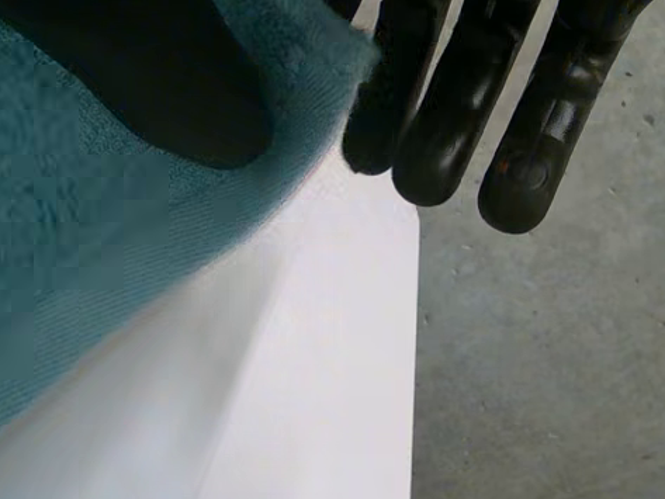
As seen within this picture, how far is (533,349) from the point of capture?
0.716 meters

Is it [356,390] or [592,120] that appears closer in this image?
[356,390]

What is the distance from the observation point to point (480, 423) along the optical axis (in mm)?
805

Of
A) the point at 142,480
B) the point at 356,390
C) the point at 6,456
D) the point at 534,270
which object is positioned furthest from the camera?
the point at 534,270

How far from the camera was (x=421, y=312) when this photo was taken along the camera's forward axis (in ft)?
2.343

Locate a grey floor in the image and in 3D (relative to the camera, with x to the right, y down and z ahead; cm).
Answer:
[630,377], at (38.6, 16.5, 71.5)

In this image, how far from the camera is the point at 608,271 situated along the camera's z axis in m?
0.640

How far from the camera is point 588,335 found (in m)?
0.691

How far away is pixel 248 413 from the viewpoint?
244 mm

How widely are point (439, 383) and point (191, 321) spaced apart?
0.592 metres

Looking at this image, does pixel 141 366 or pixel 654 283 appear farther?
pixel 654 283

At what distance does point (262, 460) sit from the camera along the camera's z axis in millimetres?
239

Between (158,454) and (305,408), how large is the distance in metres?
0.093

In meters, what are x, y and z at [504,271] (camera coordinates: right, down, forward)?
(0.206, 0.027, 0.662)

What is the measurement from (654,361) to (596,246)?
193 mm

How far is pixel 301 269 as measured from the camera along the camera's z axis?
34.1 centimetres

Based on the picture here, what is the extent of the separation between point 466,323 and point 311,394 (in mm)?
460

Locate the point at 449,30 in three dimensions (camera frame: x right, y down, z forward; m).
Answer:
(0.114, -0.215, 0.527)
